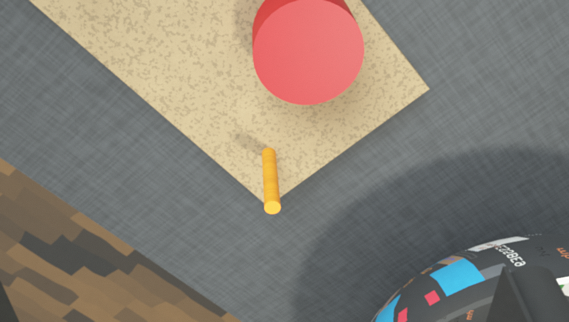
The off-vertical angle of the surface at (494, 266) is 13 deg.
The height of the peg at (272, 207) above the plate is 5.3 cm.
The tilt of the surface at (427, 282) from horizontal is 65 deg.
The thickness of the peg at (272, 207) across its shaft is 0.9 cm.
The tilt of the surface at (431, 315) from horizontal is 87 deg.
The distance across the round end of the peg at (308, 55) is 5.5 cm.
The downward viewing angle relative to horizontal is 57 deg.
